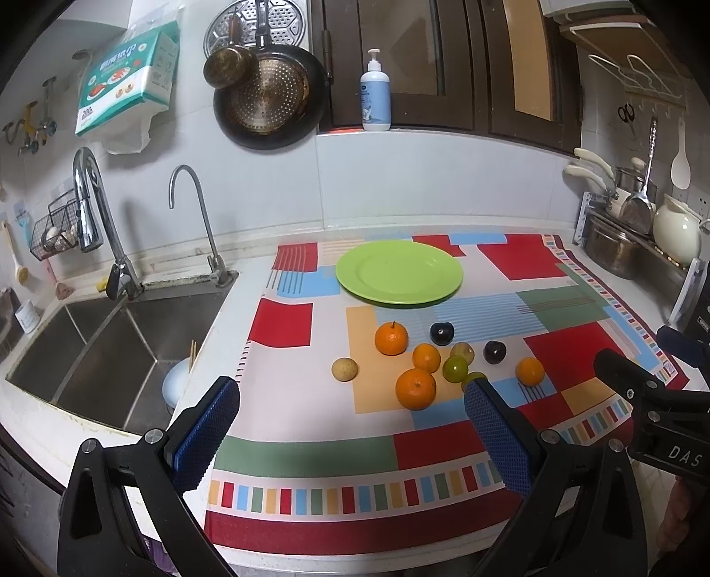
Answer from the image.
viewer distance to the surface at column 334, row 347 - 33.9cm.
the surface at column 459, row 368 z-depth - 26.9cm.
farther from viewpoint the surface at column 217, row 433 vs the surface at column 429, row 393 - The surface at column 429, row 393.
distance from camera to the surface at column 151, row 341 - 55.9cm.
